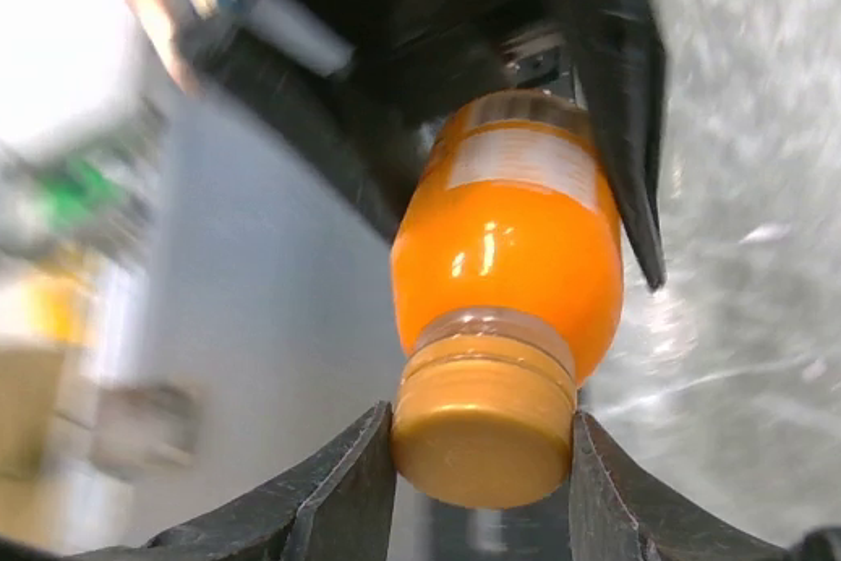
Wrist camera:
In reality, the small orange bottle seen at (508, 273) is 5.6 cm wide.
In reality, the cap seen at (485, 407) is 3.6 cm wide.
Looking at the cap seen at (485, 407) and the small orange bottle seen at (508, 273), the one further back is the small orange bottle.
